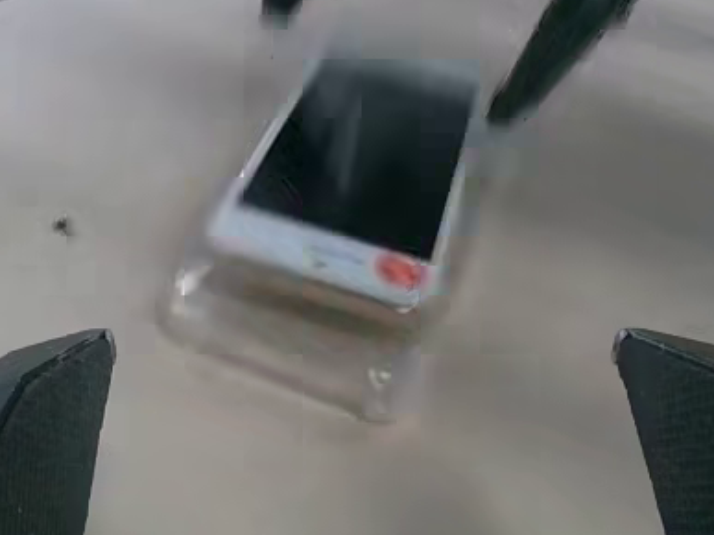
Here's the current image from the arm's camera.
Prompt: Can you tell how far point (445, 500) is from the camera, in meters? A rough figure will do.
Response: approximately 0.14 meters

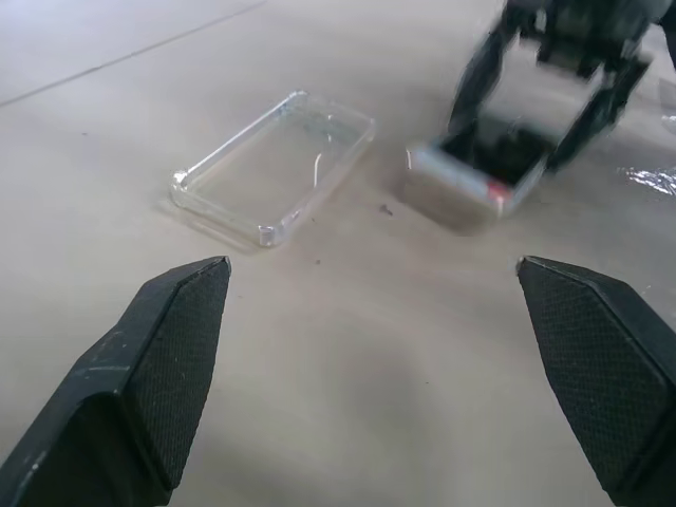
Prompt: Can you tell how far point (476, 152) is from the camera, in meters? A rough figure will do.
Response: approximately 0.23 meters

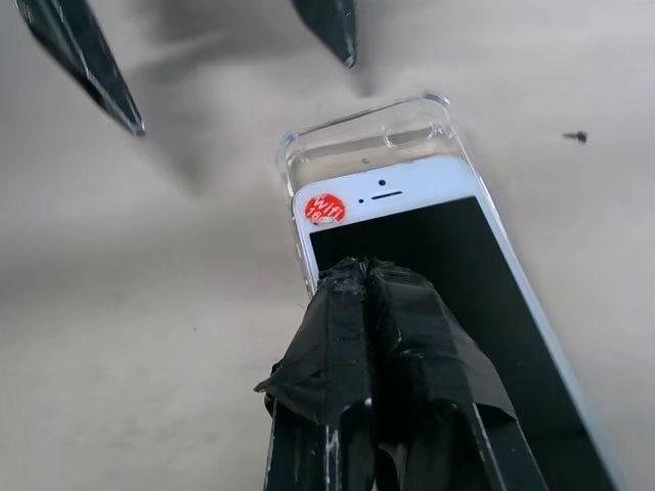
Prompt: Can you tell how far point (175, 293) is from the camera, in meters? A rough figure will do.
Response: approximately 0.12 meters

